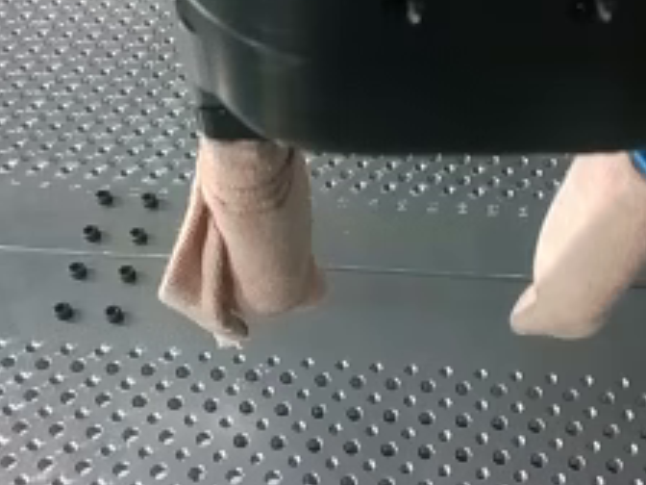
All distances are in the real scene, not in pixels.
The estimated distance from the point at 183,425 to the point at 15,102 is 29.9 centimeters.
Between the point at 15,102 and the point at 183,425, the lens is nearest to the point at 183,425.
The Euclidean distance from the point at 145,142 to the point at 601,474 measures 37.0 centimeters.
